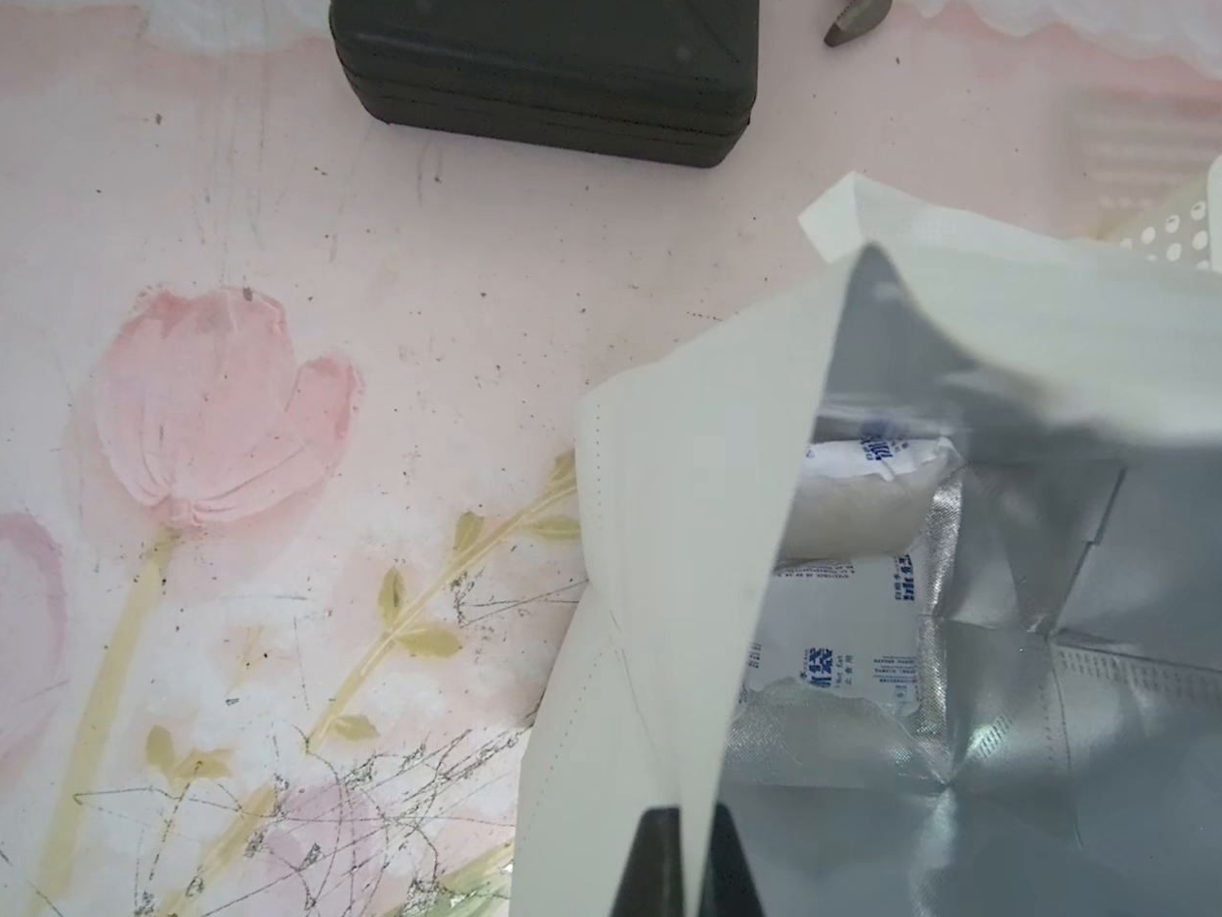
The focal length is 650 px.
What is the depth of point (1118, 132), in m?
0.42
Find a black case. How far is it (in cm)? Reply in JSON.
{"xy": [568, 27], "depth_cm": 28.4}
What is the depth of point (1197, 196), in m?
0.33
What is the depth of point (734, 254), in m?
0.36
